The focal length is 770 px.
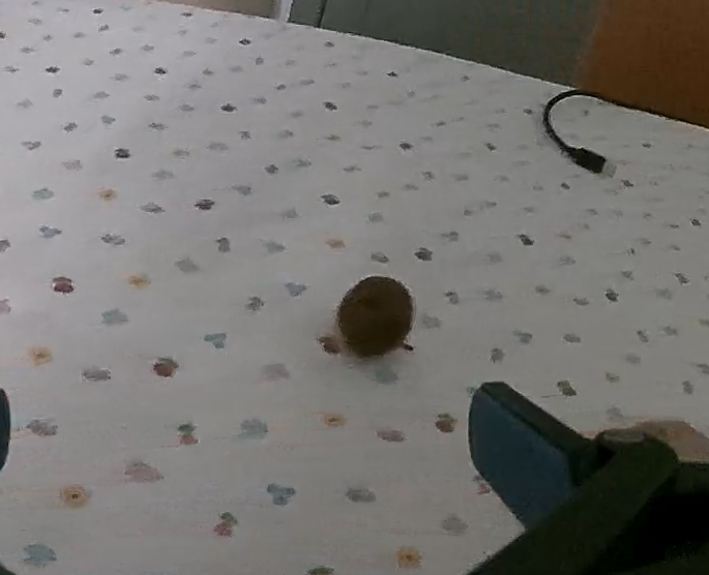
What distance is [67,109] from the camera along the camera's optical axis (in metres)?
0.32

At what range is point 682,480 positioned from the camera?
92 millimetres

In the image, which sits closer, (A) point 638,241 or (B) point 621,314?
(B) point 621,314

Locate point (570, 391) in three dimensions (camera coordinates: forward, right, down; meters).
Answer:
(0.269, 0.078, 0.038)

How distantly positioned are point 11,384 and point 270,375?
0.254ft

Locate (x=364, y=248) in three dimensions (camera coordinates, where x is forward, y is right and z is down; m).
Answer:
(0.298, 0.004, -0.015)

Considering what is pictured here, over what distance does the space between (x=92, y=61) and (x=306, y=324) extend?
0.635ft

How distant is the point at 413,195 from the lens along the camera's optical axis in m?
0.34

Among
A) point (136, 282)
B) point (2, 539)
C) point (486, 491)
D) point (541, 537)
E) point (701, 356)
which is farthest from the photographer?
point (701, 356)

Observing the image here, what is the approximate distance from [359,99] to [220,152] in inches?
4.17

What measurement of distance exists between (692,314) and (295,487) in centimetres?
21.7

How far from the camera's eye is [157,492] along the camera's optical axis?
0.624 ft

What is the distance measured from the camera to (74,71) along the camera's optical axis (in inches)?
13.45

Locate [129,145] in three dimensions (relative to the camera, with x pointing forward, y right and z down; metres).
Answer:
(0.308, -0.093, -0.059)

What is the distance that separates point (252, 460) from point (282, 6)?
1.53m

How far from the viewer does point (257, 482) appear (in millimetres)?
203

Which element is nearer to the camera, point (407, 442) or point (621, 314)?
point (407, 442)

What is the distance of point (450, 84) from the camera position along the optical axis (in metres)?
0.46

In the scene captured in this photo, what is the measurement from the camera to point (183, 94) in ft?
1.16

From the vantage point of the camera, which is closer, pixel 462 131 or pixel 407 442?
pixel 407 442

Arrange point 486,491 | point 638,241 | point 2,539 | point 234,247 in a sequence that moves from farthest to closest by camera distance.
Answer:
1. point 638,241
2. point 234,247
3. point 486,491
4. point 2,539

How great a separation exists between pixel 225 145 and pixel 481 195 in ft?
0.40

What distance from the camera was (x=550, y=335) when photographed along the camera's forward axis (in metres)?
0.29
